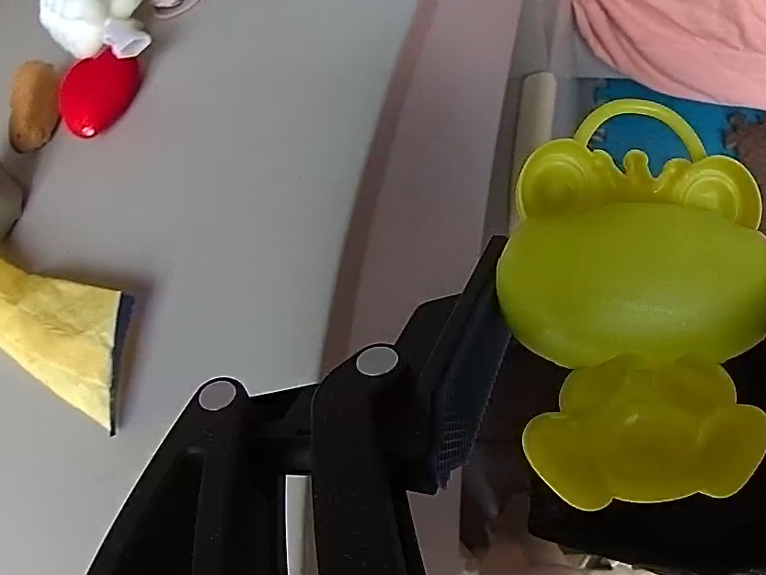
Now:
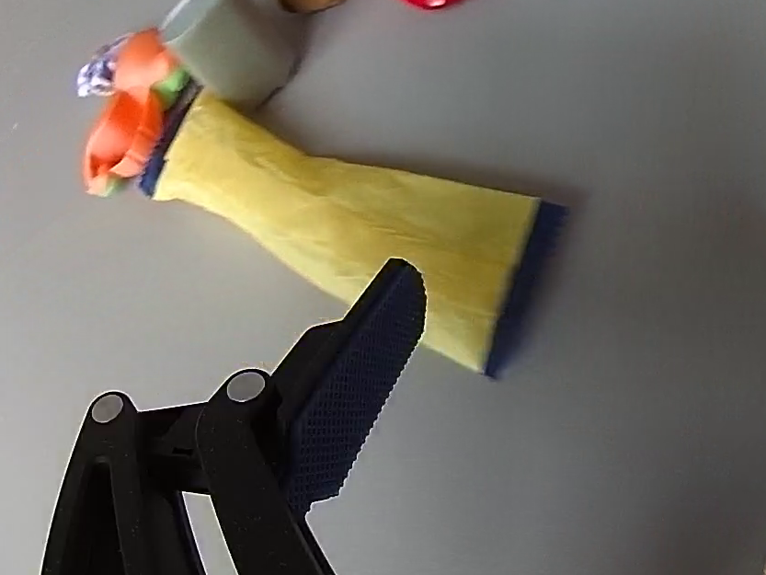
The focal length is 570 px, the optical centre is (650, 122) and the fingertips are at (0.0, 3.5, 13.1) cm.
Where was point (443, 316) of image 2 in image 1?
[80, 389]
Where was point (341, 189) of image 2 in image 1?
[26, 299]
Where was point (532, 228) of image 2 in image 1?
[117, 316]
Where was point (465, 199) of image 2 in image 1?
[87, 297]
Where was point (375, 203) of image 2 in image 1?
[43, 307]
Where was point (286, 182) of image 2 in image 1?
[0, 297]
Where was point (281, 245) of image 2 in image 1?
[5, 345]
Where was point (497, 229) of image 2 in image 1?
[102, 319]
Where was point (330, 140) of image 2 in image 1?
[41, 259]
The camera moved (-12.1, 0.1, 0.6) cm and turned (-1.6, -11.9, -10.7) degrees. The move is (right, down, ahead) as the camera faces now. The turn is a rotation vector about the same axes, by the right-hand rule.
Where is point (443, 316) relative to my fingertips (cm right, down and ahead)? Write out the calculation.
In image 1: (80, 389)
Lens distortion: too large to triangulate
Estimated depth ≈ 12.9 cm
Right of the camera ≈ -5.1 cm
Down from the camera ≈ 4.8 cm
From the fingertips = (right, down, depth) - fingertips = (-5.1, 4.8, 12.9) - (0.0, 3.5, 13.1) = (-5.1, 1.3, -0.2) cm
Would closing now pinch that exact spot? no
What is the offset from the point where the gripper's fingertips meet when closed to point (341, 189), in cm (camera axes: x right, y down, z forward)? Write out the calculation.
In image 1: (26, 299)
Lens distortion: too large to triangulate
Estimated depth ≈ 13.5 cm
Right of the camera ≈ -8.2 cm
Down from the camera ≈ 1.8 cm
From the fingertips = (right, down, depth) - fingertips = (-8.2, 1.8, 13.5) - (0.0, 3.5, 13.1) = (-8.2, -1.7, 0.4) cm
Would closing now pinch that exact spot? no
